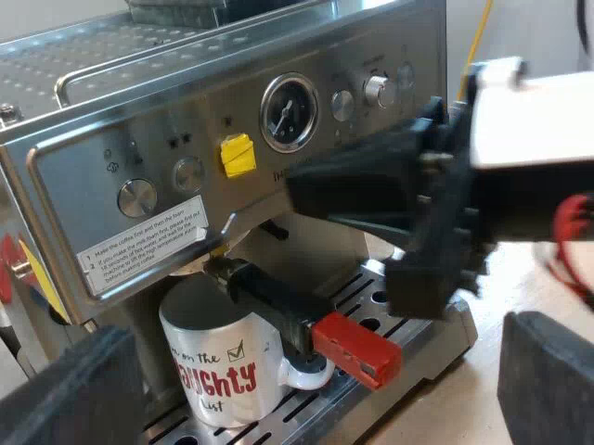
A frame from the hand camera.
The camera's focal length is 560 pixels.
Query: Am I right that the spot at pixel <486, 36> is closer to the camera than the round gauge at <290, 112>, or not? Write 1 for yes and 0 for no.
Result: 0
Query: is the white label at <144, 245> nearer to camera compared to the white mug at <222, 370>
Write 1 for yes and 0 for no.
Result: 1
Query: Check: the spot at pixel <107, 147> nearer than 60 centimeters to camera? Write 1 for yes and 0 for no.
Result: 1
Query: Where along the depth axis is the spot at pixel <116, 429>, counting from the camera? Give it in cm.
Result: 11 centimeters from the camera.
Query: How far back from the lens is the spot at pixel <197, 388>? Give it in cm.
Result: The camera is 41 centimeters from the spot at pixel <197, 388>.
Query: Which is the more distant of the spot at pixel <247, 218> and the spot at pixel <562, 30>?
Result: The spot at pixel <562, 30>.
